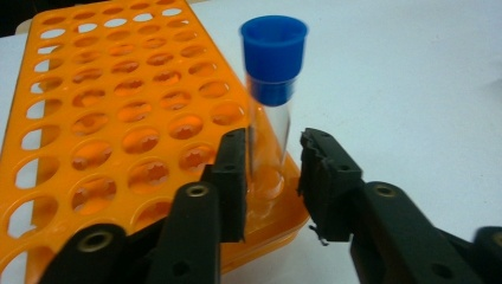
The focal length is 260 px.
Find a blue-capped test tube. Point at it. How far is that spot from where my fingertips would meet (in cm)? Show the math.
Where the fingertips would meet: pixel (272, 159), depth: about 11.4 cm
Blue-capped test tube: pixel (274, 33), depth: about 6.4 cm
Ahead = object depth - fingertip depth = 6.4 - 11.4 = -5.0 cm
Right of the fingertips: about -0.4 cm
Down from the fingertips: about -3.5 cm
Distance = sqrt(ahead^2 + right^2 + down^2) = sqrt((-5.0)^2 + (-0.4)^2 + (-3.5)^2) = 6.1 cm
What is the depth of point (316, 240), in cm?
14.0
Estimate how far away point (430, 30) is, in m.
0.29
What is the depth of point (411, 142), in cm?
18.6
